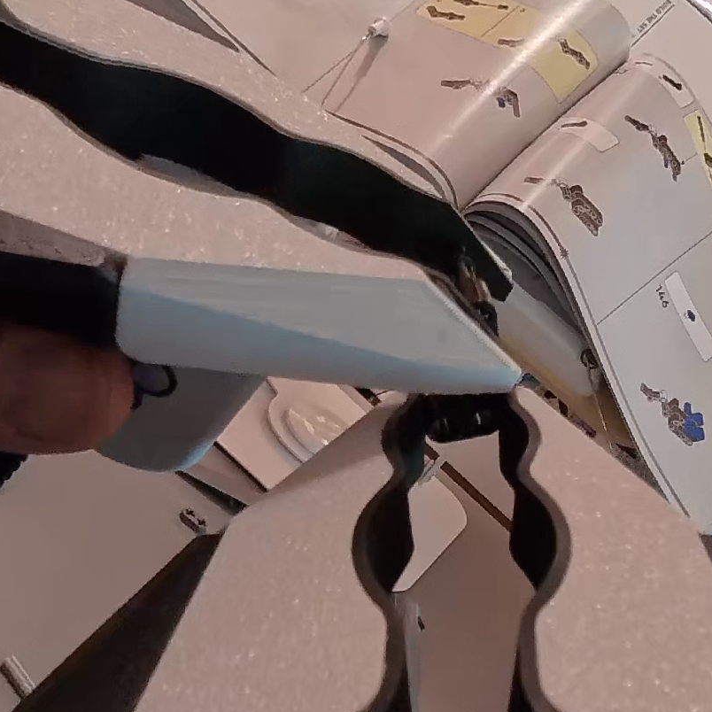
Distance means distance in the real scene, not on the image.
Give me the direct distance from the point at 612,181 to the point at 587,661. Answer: Roughly 36.1 cm in a straight line.
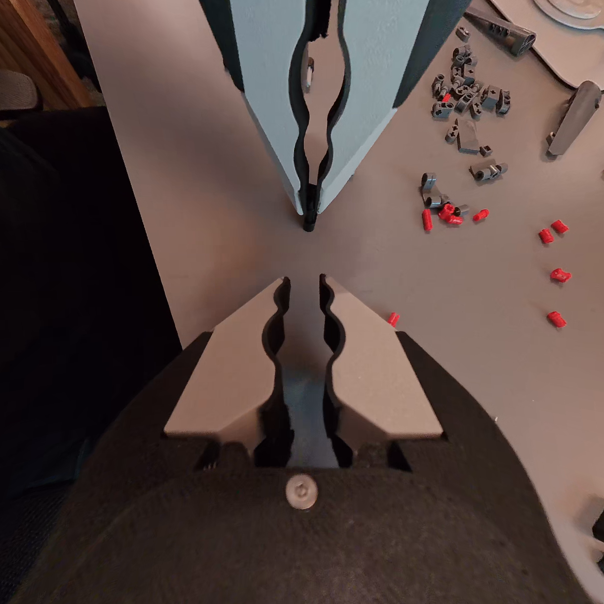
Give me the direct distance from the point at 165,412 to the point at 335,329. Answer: Roughly 6.0 cm in a straight line.
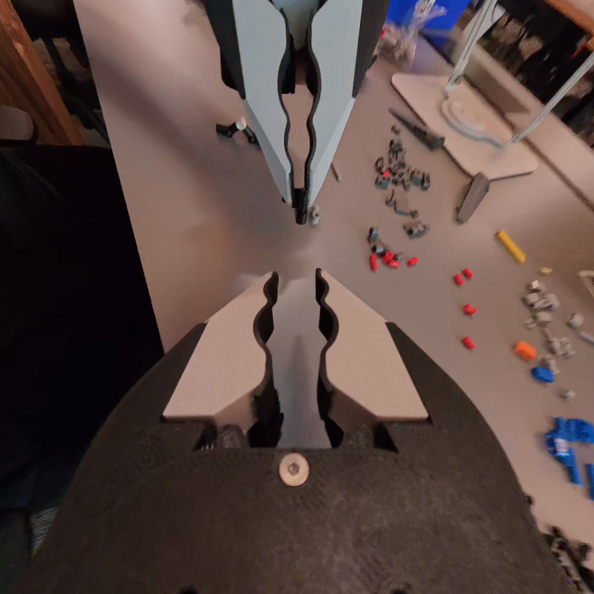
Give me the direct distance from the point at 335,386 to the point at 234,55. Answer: Roughly 16.9 cm in a straight line.
